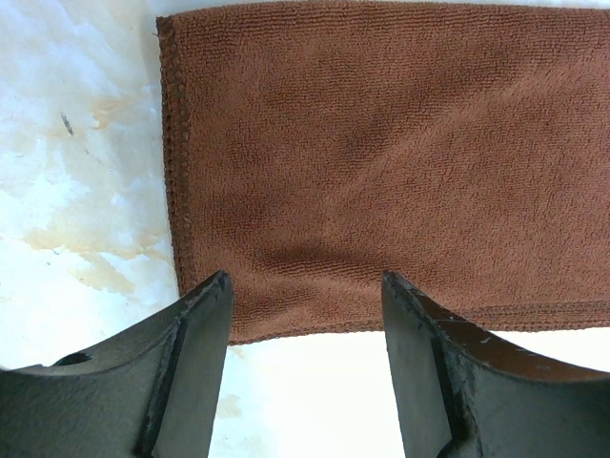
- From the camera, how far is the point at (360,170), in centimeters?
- Roughly 18.1 centimeters from the viewpoint.
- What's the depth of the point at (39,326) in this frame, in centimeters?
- I'd say 18.8 centimeters.
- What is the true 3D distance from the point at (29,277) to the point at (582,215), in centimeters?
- They're about 26.1 centimeters apart.
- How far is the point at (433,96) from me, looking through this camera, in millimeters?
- I'd estimate 176 millimeters.
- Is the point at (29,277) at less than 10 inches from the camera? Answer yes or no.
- Yes.
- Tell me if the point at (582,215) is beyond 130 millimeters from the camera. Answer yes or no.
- Yes.
